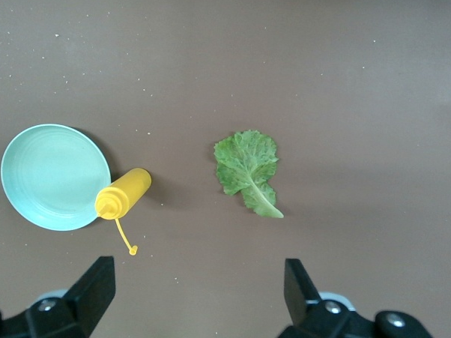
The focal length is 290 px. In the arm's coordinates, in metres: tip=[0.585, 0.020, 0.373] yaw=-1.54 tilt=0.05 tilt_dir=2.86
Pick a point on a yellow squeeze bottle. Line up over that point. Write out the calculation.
Yellow squeeze bottle: at (117, 198)
Where the gripper would land: (216, 160)
Error right in the image ≈ -0.133 m
Error up in the image ≈ -0.030 m
Image right, in the arm's axes = (cos(yaw), sin(yaw)) = (cos(-1.54), sin(-1.54)) = (0.031, -1.000)
Image up, in the arm's axes = (-sin(yaw), cos(yaw)) = (1.000, 0.031)
Move = error right × image right + error up × image up = -0.133 × (0.031, -1.000) + (-0.030) × (1.000, 0.031) = (-0.034, 0.132) m
New position = tip + move = (0.585, 0.020) + (-0.034, 0.132) = (0.551, 0.152) m
Distance to move = √((-0.034)² + 0.132²) = 0.136 m
Lined up before moving (within 0.02 m)? 0.136 ≥ 0.02, so no
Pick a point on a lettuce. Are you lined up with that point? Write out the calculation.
Lettuce: at (246, 158)
Where the gripper would land: (216, 160)
Error right in the image ≈ 0.053 m
Error up in the image ≈ 0.002 m
Image right, in the arm's axes = (cos(yaw), sin(yaw)) = (cos(-1.54), sin(-1.54)) = (0.031, -1.000)
Image up, in the arm's axes = (-sin(yaw), cos(yaw)) = (1.000, 0.031)
Move = error right × image right + error up × image up = 0.053 × (0.031, -1.000) + 0.002 × (1.000, 0.031) = (0.004, -0.053) m
New position = tip + move = (0.585, 0.020) + (0.004, -0.053) = (0.589, -0.033) m
Distance to move = √(0.004² + (-0.053)²) = 0.053 m
Lined up (within 0.02 m)? 0.053 ≥ 0.02, so no
